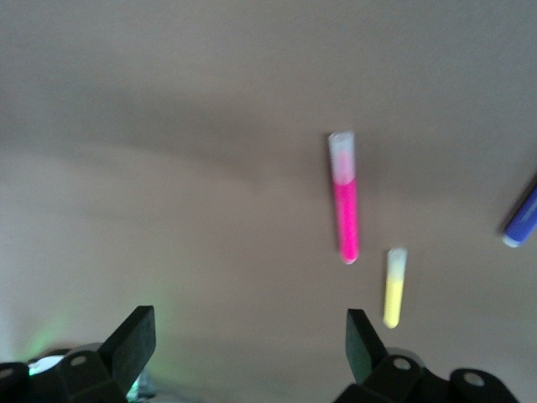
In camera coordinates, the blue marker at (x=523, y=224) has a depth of 25 centimetres.
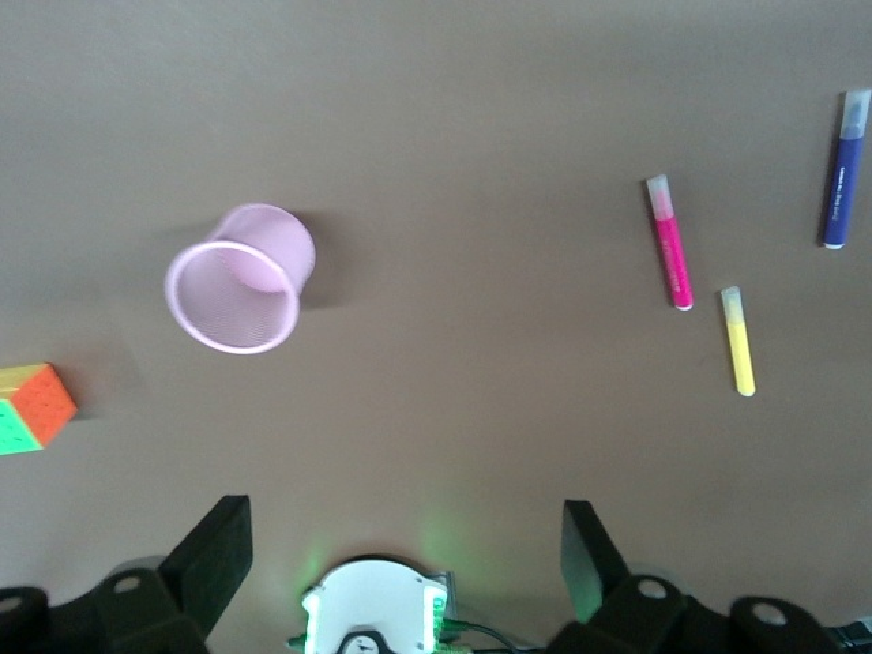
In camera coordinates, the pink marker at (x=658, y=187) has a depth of 43 centimetres.
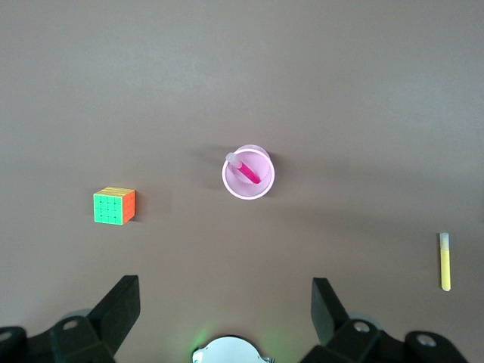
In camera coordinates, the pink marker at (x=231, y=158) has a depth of 49 centimetres.
